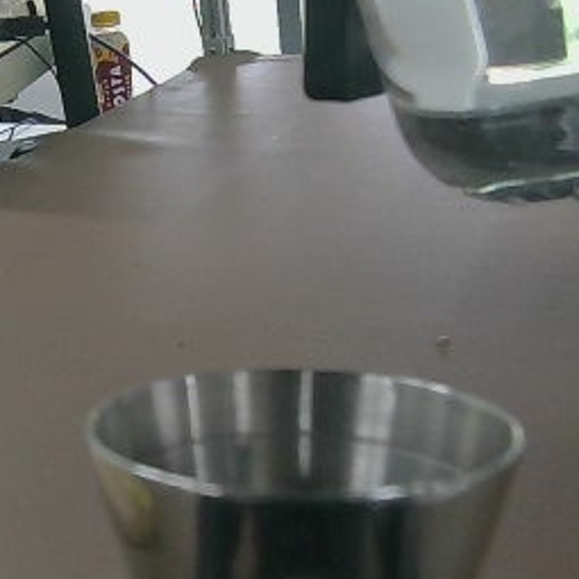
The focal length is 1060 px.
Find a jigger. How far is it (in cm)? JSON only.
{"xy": [303, 516], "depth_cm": 11.6}
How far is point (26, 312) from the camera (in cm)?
68.5
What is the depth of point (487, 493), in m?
0.138
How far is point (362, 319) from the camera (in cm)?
62.1
